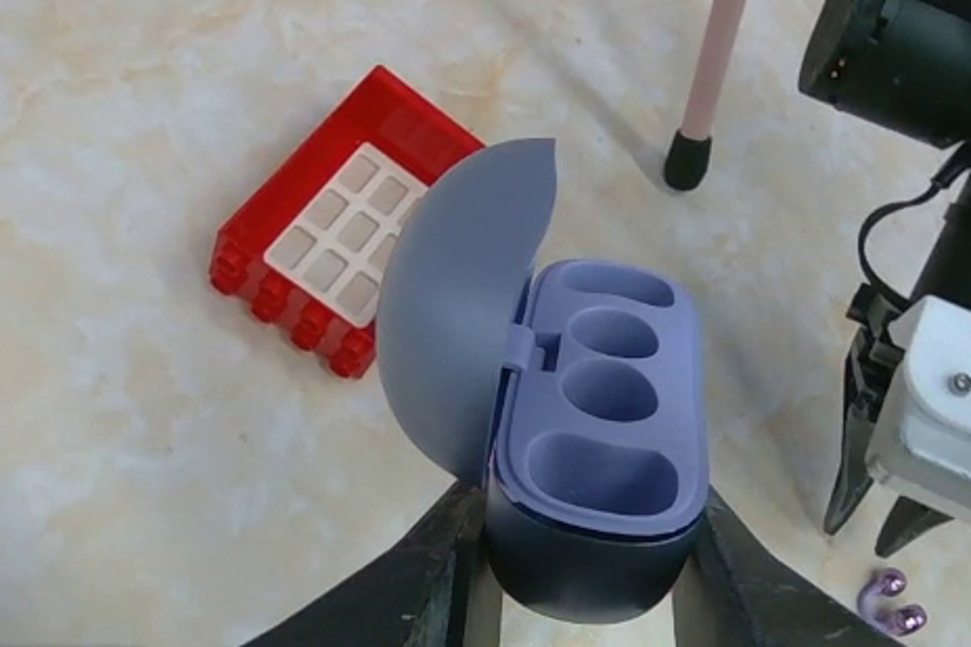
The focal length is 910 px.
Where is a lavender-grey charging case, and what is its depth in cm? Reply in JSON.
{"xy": [540, 373], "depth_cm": 12.0}
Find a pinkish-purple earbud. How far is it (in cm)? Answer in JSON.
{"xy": [879, 591], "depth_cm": 39.8}
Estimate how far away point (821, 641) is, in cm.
8.1
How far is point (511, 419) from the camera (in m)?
0.11
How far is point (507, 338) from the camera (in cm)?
11.0
